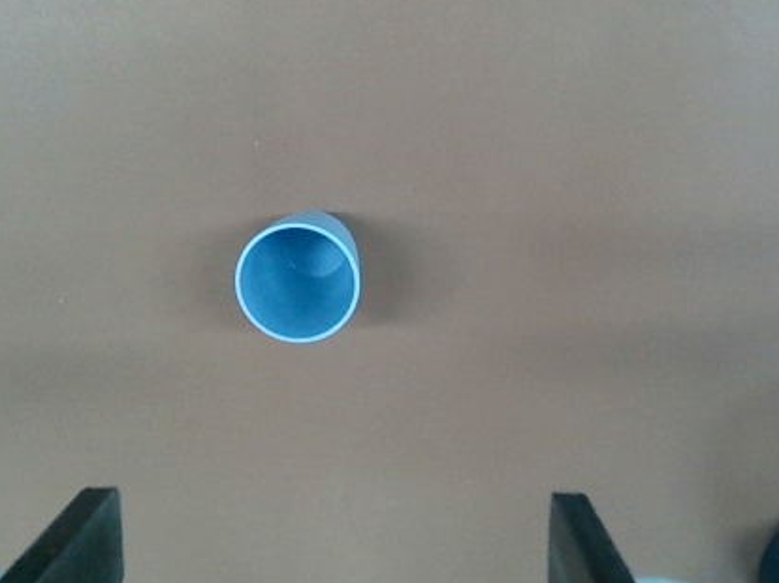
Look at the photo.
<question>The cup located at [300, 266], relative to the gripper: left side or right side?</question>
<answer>Looks like left.</answer>
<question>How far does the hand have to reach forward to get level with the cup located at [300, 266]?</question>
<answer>About 39.9 centimeters.</answer>
